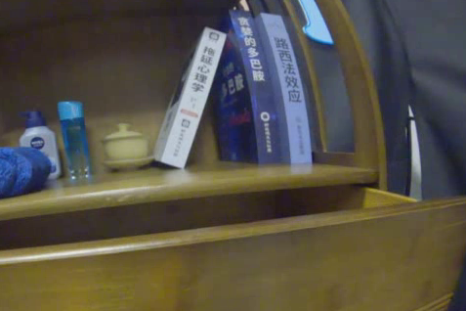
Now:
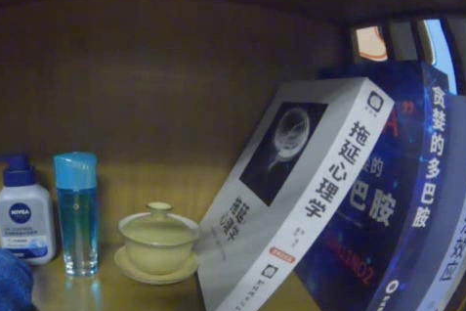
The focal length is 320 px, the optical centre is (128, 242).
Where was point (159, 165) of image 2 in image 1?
[121, 116]
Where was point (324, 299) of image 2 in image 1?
[241, 155]
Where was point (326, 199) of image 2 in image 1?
[202, 82]
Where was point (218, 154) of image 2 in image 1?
[158, 103]
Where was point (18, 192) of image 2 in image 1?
[35, 130]
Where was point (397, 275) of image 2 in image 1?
[262, 108]
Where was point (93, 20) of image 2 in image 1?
[70, 39]
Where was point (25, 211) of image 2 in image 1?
[41, 141]
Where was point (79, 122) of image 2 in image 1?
[69, 97]
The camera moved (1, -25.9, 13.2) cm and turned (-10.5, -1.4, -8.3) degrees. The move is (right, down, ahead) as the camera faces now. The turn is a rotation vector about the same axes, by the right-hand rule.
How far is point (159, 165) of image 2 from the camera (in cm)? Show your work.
In image 1: (121, 116)
Lens distortion: too large to triangulate
Depth by eye ≈ 36.2 cm
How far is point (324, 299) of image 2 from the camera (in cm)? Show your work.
In image 1: (241, 155)
Lens distortion: too large to triangulate
Depth by eye ≈ 26.5 cm
